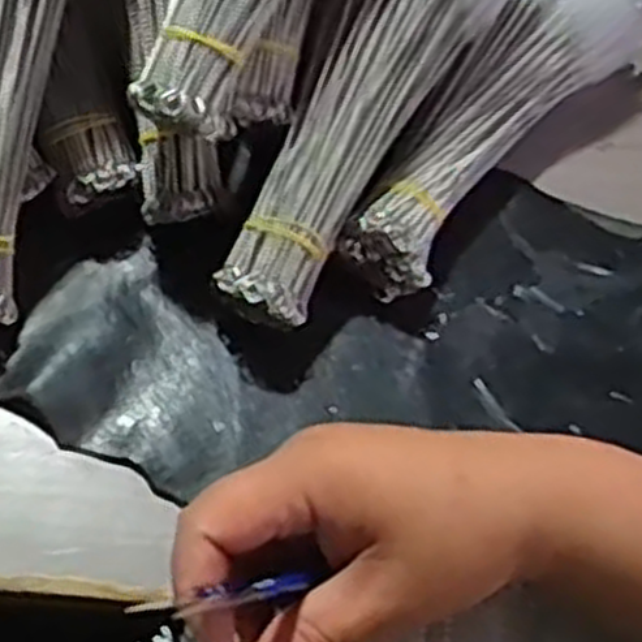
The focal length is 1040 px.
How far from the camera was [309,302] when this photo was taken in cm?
47.3

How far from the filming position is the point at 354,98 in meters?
0.480

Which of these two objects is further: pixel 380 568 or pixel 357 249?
pixel 357 249

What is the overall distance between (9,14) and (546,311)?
0.286 meters

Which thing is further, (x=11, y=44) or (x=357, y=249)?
(x=357, y=249)

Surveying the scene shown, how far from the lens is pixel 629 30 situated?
59.8 centimetres

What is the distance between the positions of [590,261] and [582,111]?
0.323 feet

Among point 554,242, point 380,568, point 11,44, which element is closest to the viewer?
point 380,568

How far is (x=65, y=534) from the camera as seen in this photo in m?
0.432

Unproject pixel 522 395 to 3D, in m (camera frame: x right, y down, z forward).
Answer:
(0.090, 0.032, 0.494)

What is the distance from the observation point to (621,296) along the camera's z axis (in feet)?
1.713

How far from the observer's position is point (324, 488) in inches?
13.60

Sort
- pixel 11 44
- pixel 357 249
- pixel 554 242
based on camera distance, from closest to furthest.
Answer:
pixel 11 44
pixel 357 249
pixel 554 242

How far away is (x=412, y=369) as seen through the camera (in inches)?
19.35

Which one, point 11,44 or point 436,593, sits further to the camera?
point 11,44

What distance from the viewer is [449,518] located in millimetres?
346

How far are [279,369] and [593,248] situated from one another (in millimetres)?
175

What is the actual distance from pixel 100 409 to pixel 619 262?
0.263 meters

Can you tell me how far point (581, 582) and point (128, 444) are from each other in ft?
0.625

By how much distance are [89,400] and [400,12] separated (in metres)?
0.230

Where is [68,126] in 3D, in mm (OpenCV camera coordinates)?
(-120, -92, 480)

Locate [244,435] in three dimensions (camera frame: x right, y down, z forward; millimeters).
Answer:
(-35, 49, 465)

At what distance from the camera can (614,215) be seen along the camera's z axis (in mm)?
551
